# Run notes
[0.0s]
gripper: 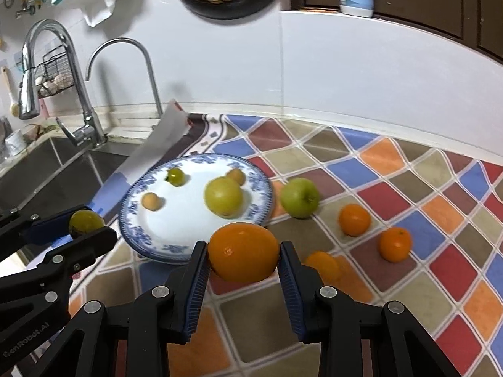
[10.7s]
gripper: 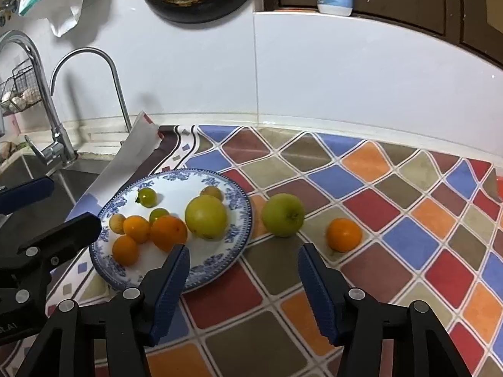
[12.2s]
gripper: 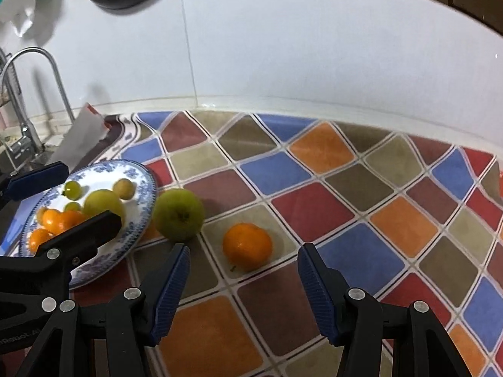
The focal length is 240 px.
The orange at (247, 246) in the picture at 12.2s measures 42 millimetres across.
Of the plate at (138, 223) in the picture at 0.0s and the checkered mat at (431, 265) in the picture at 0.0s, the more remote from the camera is the plate.
